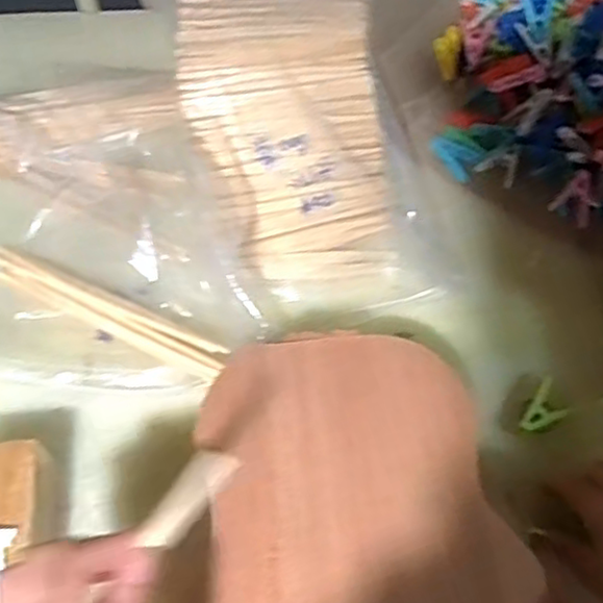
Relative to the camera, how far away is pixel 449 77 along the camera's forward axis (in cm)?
77.1

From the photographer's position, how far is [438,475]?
47.3 centimetres

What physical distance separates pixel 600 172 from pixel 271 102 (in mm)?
326

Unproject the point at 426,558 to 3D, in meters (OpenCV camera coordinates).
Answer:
(0.079, 0.164, 0.445)

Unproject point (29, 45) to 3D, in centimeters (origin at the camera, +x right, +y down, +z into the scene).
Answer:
(-32.3, -30.5, 84.6)

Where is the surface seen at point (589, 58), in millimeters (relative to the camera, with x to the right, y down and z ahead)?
(288, -242, 695)

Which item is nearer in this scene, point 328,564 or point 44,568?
point 44,568

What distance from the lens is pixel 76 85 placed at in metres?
0.729

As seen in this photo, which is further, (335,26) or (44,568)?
(335,26)

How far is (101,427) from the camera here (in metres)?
0.559

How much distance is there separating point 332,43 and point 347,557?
1.476 feet

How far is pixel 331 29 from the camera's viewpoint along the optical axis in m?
0.657

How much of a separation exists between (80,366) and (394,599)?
0.310 m

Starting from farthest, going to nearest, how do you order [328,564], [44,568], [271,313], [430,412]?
[271,313]
[430,412]
[328,564]
[44,568]

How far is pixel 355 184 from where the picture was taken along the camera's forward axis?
648mm

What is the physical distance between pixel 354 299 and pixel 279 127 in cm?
16.9

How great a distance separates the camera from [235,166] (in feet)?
2.134

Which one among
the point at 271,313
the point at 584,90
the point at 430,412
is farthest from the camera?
the point at 584,90

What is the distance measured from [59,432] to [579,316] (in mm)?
456

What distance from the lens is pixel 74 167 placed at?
26.92 inches

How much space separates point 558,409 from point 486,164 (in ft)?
0.874

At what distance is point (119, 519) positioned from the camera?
527 millimetres

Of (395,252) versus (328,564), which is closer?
(328,564)
